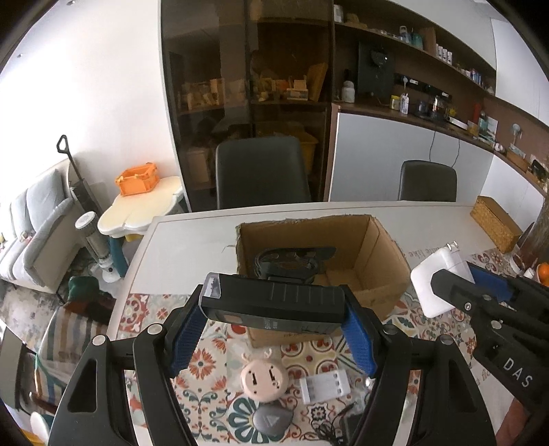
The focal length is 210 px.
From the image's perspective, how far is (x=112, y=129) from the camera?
110.8 centimetres

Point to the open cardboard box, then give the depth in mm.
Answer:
[374, 247], 343 mm

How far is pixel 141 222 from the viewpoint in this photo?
1018 mm

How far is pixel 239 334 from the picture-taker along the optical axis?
341 mm

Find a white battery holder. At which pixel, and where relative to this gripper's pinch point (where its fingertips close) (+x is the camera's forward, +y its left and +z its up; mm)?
[324, 386], offset (127, -81, -202)

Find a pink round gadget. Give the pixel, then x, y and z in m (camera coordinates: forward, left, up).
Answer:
(264, 377), at (0.253, 0.011, -0.208)

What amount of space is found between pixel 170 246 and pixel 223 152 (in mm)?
487

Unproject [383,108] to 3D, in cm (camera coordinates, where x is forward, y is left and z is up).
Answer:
(99.1, -67.8, 76.2)

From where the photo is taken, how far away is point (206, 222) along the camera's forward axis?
1.920 feet

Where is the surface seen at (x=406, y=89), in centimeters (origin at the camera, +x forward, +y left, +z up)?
(103.0, -97.7, 105.2)

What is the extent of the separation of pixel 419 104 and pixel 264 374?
1639 millimetres

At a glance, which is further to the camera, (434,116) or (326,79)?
(434,116)

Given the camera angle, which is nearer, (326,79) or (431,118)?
(326,79)

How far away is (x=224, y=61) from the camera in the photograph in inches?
30.07

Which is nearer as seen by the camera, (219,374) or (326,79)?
(219,374)

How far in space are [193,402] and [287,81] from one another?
52.91 inches

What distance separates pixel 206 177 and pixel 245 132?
0.364 meters

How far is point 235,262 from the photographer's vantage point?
0.470 m

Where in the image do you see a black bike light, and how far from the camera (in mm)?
(274, 303), 92 mm

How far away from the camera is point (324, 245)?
0.365m

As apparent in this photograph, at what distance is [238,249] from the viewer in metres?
0.287
